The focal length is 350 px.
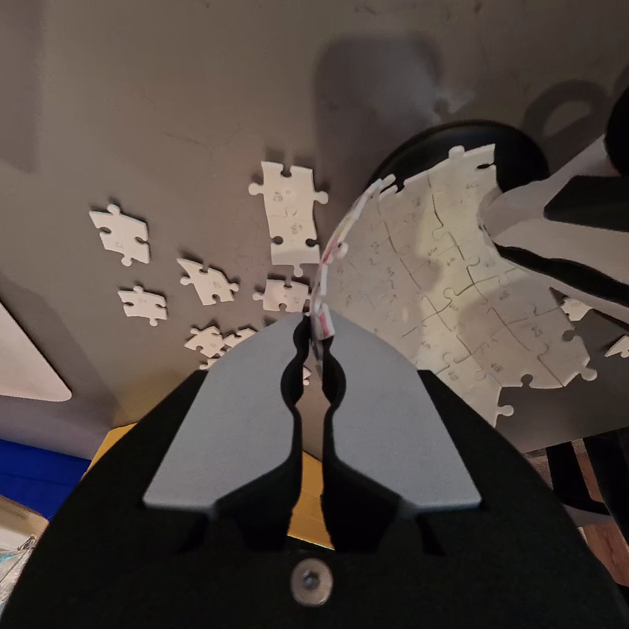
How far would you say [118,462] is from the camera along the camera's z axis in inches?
2.69

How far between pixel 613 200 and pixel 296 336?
91 mm

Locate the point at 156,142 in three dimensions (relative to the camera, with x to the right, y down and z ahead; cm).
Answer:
(-7.2, -7.7, 16.4)

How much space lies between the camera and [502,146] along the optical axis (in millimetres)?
149

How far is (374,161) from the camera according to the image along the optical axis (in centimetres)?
16.4

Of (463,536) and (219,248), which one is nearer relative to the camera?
(463,536)

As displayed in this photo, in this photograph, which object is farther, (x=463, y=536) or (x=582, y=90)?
(x=582, y=90)

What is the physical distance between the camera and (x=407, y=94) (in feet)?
0.473

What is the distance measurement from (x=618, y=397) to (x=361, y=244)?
0.288m

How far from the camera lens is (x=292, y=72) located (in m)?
0.142

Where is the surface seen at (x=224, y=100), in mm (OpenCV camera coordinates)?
(-37, -87, 150)

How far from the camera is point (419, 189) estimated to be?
15.6 cm

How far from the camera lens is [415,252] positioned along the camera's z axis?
185mm

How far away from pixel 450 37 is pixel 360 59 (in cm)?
3.2

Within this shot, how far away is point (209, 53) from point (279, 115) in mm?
32

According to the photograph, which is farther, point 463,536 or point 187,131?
point 187,131

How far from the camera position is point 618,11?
0.402 feet
